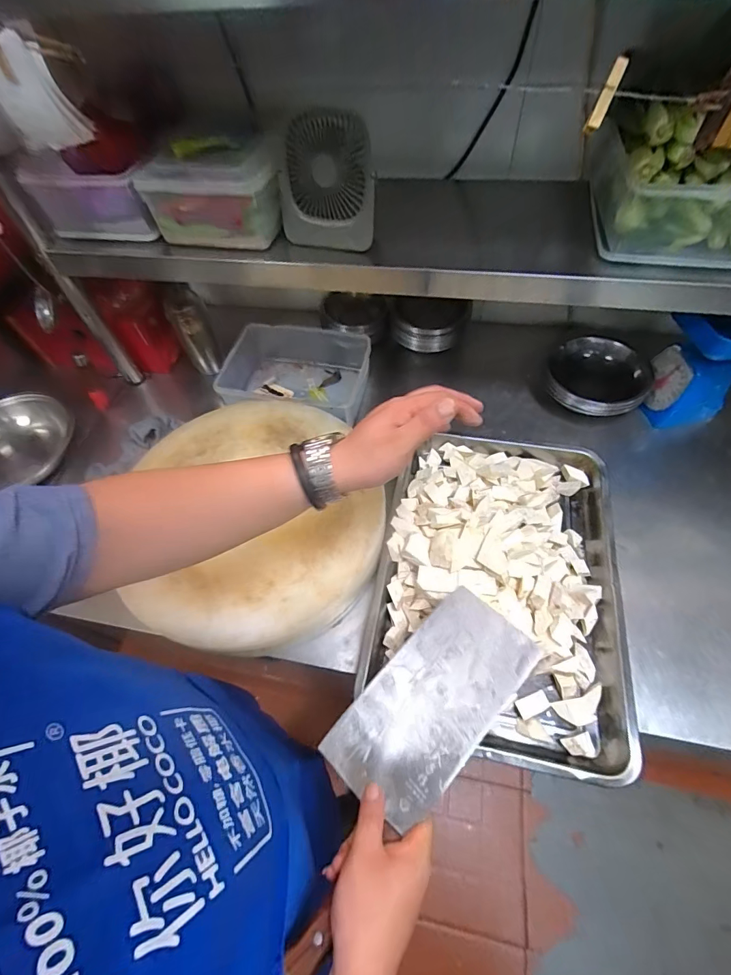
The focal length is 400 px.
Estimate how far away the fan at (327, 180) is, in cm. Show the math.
Endpoints: (327, 107), (327, 249)
Physical span ~ 18.2 cm
Span in the image = 249 - 107 = 142 px
Distance from the camera = focal length * physical span / span in the image = 400 * 18.2 / 142 = 51.3 cm
